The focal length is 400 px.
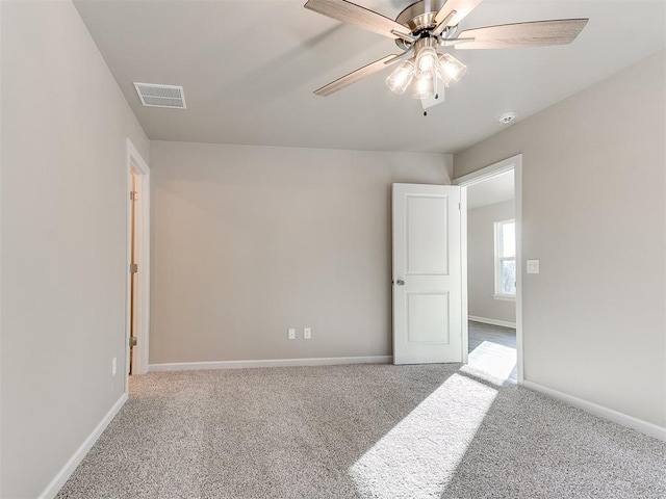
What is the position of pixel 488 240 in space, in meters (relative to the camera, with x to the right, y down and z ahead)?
(2.99, -0.17, 7.73)

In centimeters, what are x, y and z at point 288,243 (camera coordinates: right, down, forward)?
(-47, -6, 427)

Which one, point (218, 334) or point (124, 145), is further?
point (218, 334)

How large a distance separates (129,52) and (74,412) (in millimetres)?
2036

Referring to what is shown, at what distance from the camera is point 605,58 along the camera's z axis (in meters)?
2.50

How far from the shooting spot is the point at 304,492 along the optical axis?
5.90 ft

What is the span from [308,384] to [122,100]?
270 cm

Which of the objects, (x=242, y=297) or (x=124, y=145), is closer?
(x=124, y=145)

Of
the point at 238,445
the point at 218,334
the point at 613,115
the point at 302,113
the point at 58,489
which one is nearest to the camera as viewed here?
the point at 58,489

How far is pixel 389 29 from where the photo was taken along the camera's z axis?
1.73 metres

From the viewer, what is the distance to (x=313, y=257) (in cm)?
431

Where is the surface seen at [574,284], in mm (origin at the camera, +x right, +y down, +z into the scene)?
(1790, 258, 2973)

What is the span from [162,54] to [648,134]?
302 centimetres

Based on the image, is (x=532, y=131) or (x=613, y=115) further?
(x=532, y=131)

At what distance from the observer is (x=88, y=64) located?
88.3 inches

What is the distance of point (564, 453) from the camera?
7.18 feet

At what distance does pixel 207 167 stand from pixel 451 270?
281 centimetres

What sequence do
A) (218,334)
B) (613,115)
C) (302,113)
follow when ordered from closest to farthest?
(613,115), (302,113), (218,334)

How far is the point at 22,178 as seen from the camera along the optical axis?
1.51 metres

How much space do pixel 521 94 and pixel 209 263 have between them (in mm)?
3167

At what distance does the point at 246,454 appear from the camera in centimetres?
217

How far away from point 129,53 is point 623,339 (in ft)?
11.7

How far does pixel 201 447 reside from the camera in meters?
2.25
